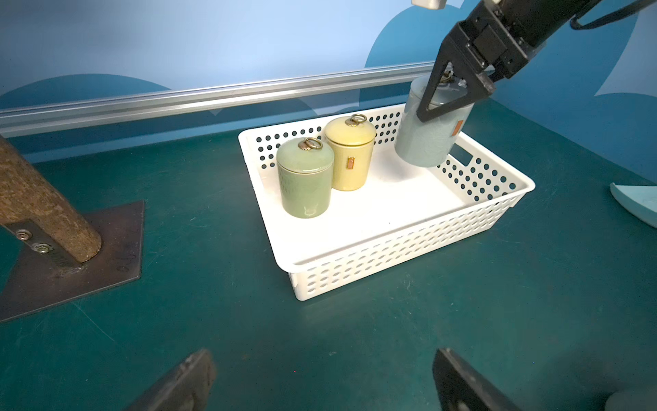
- Who's farther from the camera here, the yellow canister seen at (350, 156) or the white perforated basket?
= yellow canister
- how far apart the pale blue tea canister seen at (426, 138) and the green canister seen at (306, 178)
(Unit: inches) No need to be exact. Leave out the unit.
= 6
- How wide does the hand have to open to take the green canister seen at (306, 178)? (Unit: inches) No need to be exact. Leave out the unit.
= 3
- Report the point-to-point distance between the yellow canister seen at (350, 156) and the white perforated basket seen at (390, 256). (Unit: inches) No need to be exact. Leave out the unit.
= 6
- I want to know how far the green canister seen at (306, 178) is from the camera. (Unit: inches) No need to be exact. Leave out the unit.
= 12
